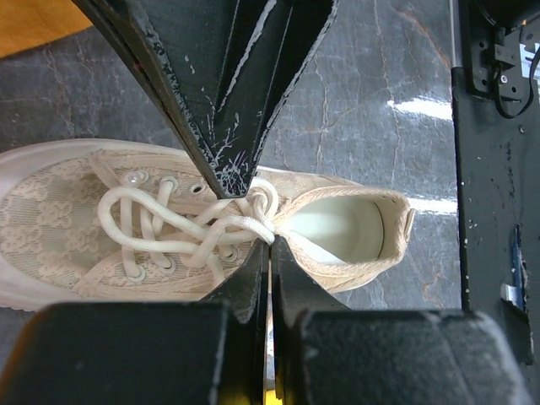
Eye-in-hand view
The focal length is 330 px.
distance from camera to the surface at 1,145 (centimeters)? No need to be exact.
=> Close to 20 centimeters.
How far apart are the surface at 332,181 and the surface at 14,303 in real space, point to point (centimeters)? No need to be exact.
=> Somewhere around 17 centimeters.
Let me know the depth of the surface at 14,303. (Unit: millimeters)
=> The surface at 14,303 sits about 152 millimeters away.
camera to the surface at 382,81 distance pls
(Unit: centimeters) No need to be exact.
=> It's about 29 centimeters away.
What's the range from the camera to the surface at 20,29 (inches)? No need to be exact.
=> Its depth is about 7 inches.
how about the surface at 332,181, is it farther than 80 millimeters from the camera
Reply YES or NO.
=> YES
